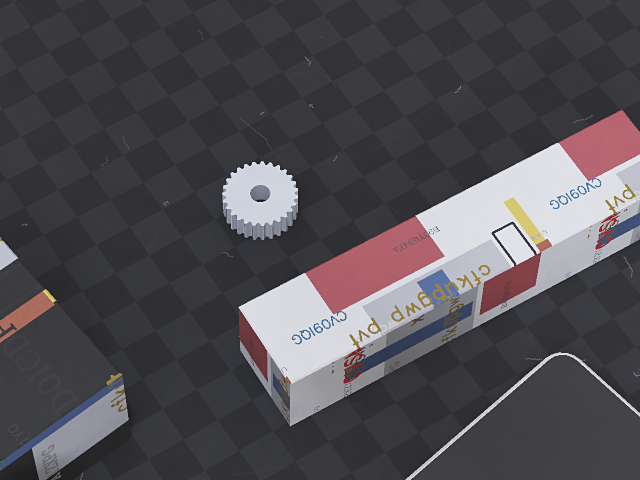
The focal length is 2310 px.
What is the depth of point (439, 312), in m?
1.002
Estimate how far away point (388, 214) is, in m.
1.068
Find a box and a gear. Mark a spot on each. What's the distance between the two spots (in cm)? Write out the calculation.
Box: at (445, 270), depth ~ 100.5 cm
Gear: at (264, 212), depth ~ 105.3 cm
Difference across the image ~ 8.4 cm
Depth difference = 105.3 - 100.5 = 4.8 cm
Distance = sqrt(difference across the image**2 + depth difference**2) = sqrt(8.4**2 + 4.8**2) = 9.7 cm
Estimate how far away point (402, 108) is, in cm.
109.8
